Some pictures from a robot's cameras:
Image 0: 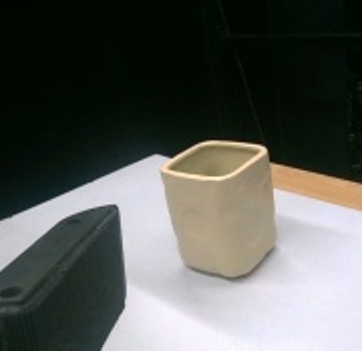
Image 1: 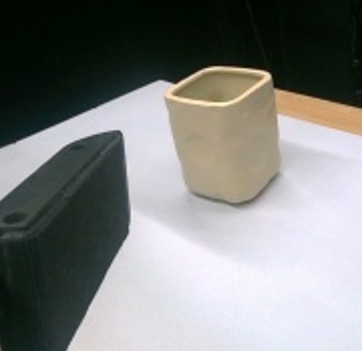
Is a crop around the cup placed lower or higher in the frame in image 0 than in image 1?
lower
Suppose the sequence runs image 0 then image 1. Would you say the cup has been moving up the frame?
yes
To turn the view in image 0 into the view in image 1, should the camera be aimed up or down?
down
